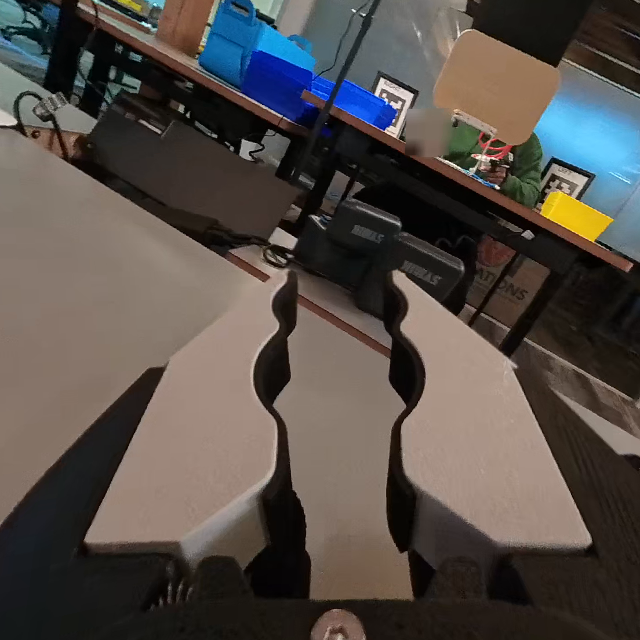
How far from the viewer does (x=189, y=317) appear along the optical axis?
310 millimetres

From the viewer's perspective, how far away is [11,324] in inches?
9.13

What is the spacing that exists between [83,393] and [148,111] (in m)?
0.452

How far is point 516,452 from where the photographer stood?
0.246 feet

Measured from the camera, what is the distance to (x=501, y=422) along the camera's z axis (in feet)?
0.264

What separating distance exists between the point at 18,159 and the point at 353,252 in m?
0.306

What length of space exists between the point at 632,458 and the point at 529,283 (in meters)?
3.640

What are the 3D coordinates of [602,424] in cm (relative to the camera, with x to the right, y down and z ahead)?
(30.8, 11.2, 49.1)

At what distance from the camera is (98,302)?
0.279 meters

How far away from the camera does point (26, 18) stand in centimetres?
428.4

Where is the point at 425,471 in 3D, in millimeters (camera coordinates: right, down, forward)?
(17, 24, 73)

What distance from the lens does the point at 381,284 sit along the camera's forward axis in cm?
44.3

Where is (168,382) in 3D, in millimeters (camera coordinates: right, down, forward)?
(-29, 12, 93)

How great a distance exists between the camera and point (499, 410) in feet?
0.272

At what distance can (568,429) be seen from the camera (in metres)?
0.078
